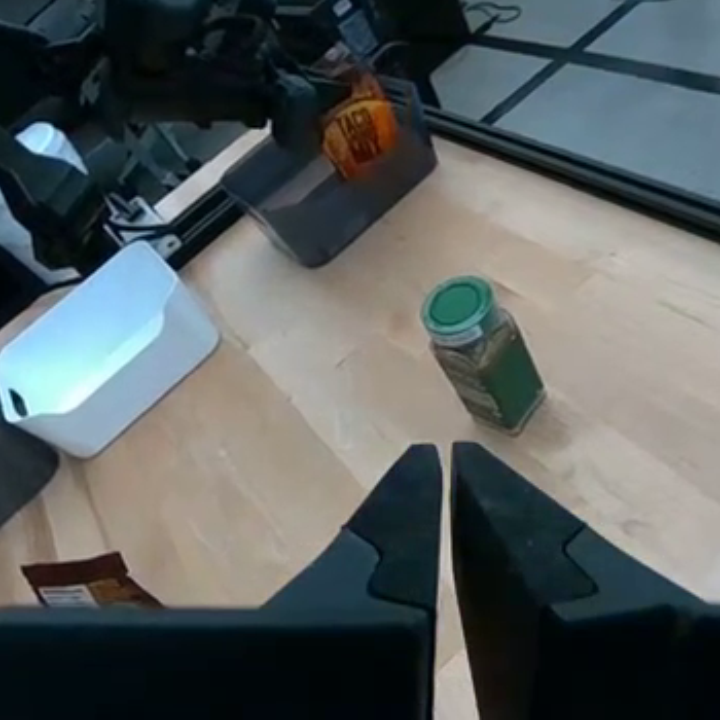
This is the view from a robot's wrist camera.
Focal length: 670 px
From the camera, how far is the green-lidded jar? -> 37.8 cm
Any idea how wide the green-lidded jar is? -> 4.9 cm
